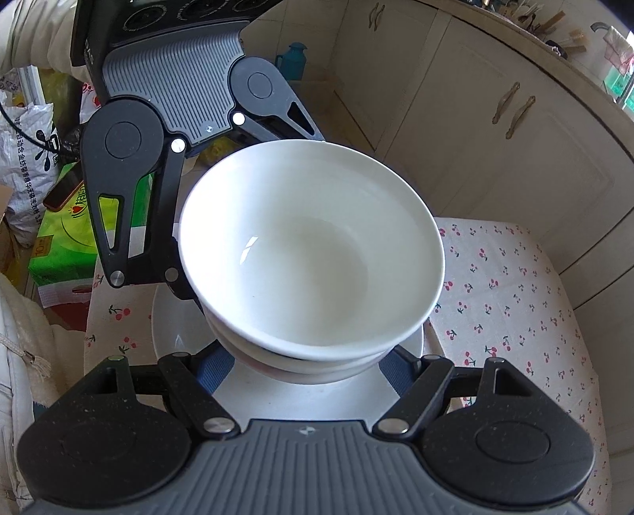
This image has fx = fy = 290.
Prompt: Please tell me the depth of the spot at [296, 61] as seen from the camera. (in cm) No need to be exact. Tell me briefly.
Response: The distance from the camera to the spot at [296, 61] is 122cm.

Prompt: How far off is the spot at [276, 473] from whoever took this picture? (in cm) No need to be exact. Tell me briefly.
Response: The camera is separated from the spot at [276, 473] by 4cm.

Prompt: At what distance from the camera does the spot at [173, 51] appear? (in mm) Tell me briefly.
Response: The estimated depth of the spot at [173, 51] from the camera is 105mm.

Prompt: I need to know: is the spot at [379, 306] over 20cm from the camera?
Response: No

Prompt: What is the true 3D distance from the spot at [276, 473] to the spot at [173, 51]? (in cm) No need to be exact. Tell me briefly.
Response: The distance of the spot at [276, 473] from the spot at [173, 51] is about 17cm.

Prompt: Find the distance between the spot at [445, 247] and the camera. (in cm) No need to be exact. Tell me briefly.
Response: The spot at [445, 247] lies at roughly 31cm from the camera.

